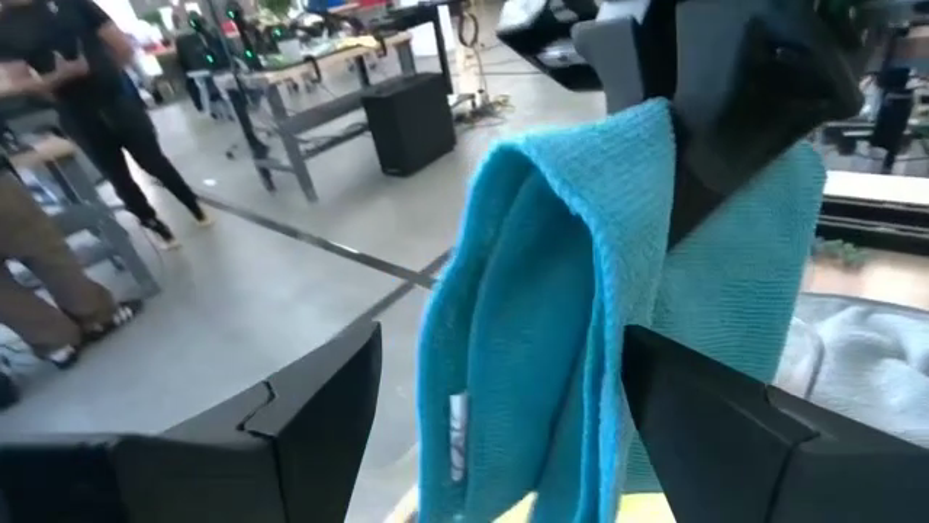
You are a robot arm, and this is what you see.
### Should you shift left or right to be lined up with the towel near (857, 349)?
right

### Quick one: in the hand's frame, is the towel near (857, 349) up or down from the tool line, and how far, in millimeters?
down 125

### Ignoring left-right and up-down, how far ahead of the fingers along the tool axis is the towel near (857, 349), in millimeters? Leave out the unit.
215

